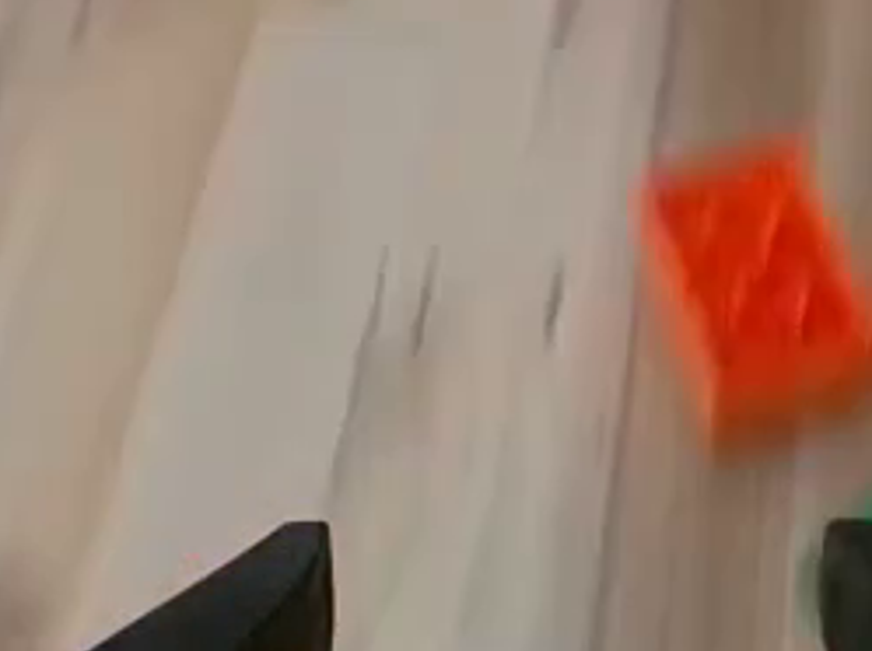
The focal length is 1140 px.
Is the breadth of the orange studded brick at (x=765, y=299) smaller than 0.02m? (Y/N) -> N.
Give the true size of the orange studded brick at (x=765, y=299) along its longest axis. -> 0.052m.
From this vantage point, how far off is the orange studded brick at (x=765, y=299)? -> 0.206m.
